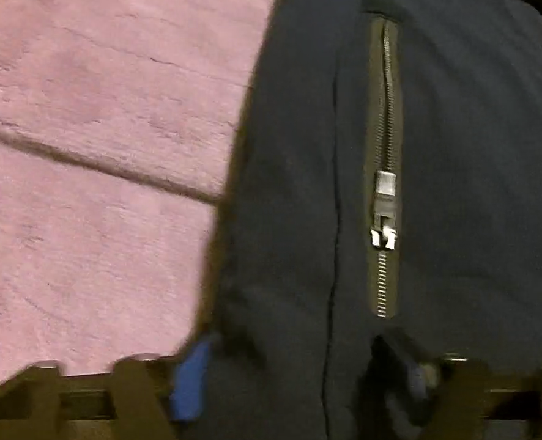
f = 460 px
[request] Depth of the spot at pixel (95, 279) from the viewer? In millimetres, please.
[reply] 161 mm.
[request] Let me know the depth of the dark jacket located at (480, 141). In millimetres, please.
[reply] I'd estimate 219 mm.
[request] What is the Euclidean distance between the spot at pixel (95, 279) and the purple bed located at (21, 68)? In millimetres, please.
[reply] It comes to 109 mm.
[request] I'm wondering how far the spot at pixel (82, 327) is from the dark jacket located at (480, 141). In millimetres, please.
[reply] The distance is about 206 mm.
[request] What is the distance between the camera and the purple bed located at (21, 68)? In millimetres, please.
[reply] 183 mm.
[request] Estimate how far the spot at pixel (10, 153) lies from the spot at pixel (482, 178) in the physical scene. In millimetres, please.
[reply] Roughly 218 mm in a straight line.
[request] Ranking the spot at pixel (82, 327) and the spot at pixel (289, 125) by distance from the camera, which comes out farther?
[reply] The spot at pixel (289, 125).
[request] What is the depth value of the spot at pixel (10, 153)? In millimetres, please.
[reply] Its depth is about 167 mm.
